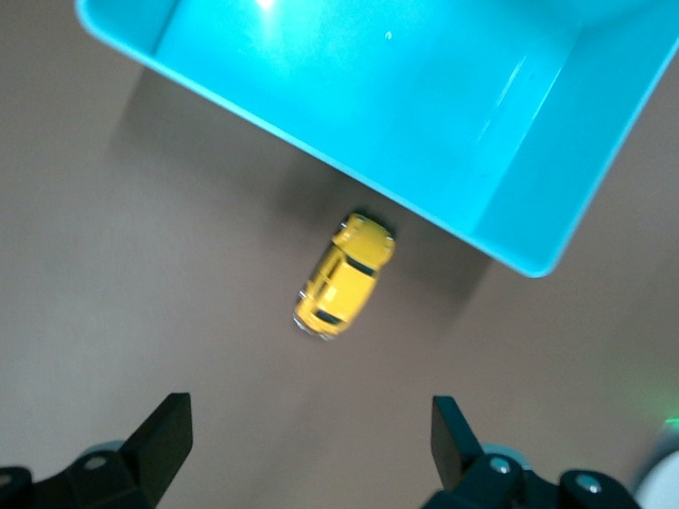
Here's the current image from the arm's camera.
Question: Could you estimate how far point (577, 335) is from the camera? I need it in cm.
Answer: 43.6 centimetres.

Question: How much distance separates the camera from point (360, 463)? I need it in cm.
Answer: 40.8 centimetres.

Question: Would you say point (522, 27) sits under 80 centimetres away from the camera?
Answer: Yes.

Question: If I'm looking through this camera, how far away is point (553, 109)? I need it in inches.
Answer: 14.0 inches.

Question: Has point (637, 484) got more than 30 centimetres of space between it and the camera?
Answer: Yes.

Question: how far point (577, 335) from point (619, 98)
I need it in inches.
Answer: 9.8 inches.

